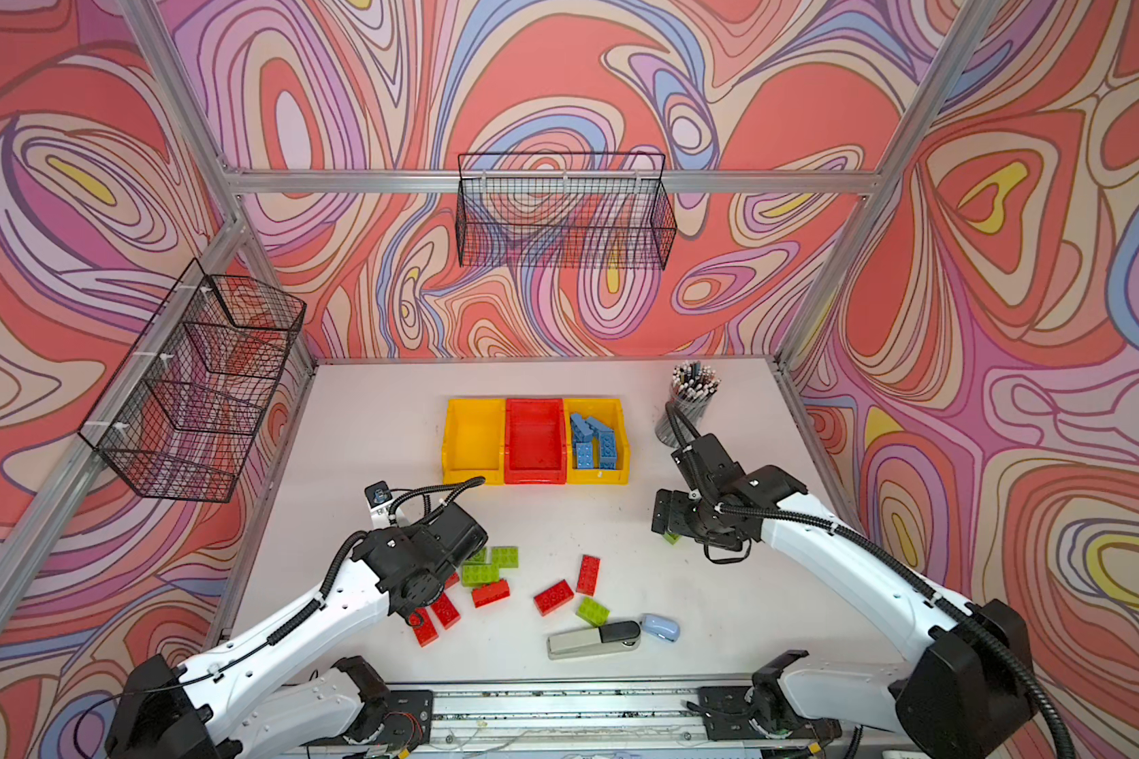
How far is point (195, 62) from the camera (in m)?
0.794
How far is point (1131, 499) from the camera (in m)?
0.551
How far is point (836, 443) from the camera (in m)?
1.088
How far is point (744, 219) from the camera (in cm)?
102.5
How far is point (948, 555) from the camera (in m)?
0.800
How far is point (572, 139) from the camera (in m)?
0.910
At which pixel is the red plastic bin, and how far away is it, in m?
(536, 429), 1.121 m
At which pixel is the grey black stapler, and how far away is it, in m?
(613, 636), 0.777 m
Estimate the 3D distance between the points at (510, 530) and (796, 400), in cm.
79.3
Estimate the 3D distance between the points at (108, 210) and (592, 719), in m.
1.004
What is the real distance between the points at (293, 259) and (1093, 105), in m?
1.255
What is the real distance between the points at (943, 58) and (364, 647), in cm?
132.1
